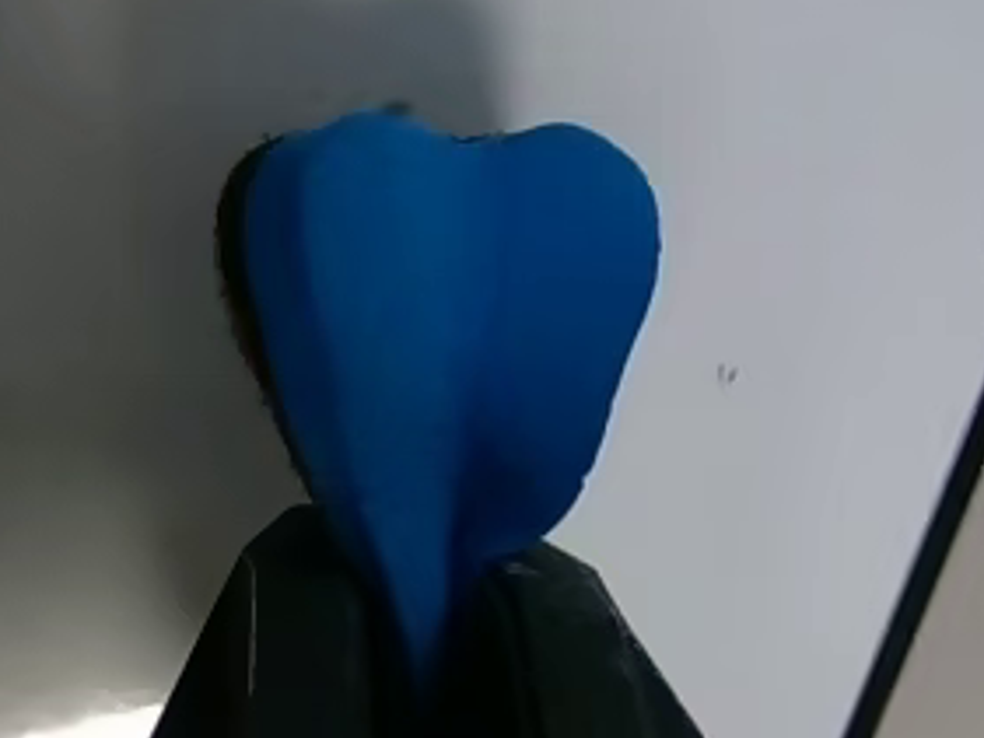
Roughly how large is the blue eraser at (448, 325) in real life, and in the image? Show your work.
Real span ≈ 3.9 cm
Opposite edges: (448, 138), (448, 631)
Span in the image = 631 - 138 = 493 px
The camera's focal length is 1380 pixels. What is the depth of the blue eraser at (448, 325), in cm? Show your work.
Depth = focal length · real span / span in the image = 1380 · 3.9 / 493 = 10.9 cm
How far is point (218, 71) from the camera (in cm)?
12.6
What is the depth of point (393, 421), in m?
0.107
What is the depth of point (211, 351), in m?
0.137
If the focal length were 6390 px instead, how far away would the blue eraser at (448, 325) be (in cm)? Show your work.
Depth = focal length · real span / span in the image = 6390 · 3.9 / 493 = 50.5 cm
